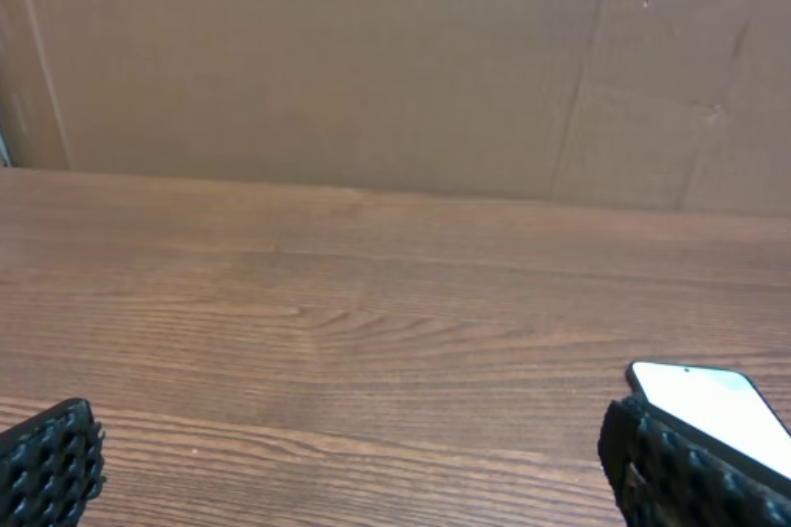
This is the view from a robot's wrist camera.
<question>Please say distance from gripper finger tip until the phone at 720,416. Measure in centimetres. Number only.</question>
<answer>32.3</answer>
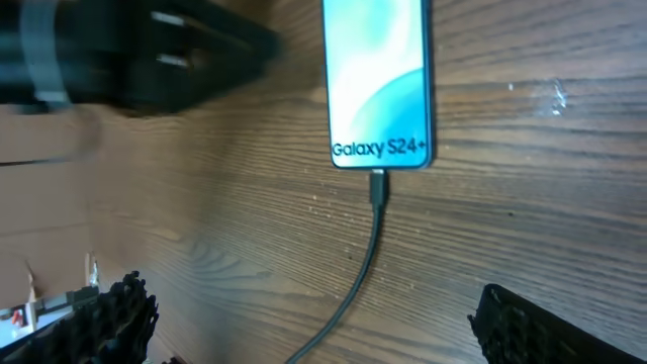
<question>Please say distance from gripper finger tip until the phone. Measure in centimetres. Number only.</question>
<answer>15.0</answer>
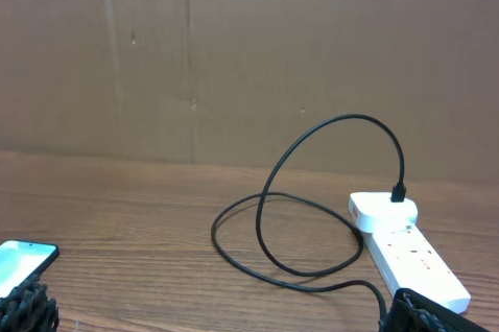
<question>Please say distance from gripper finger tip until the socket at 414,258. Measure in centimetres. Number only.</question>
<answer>32.7</answer>
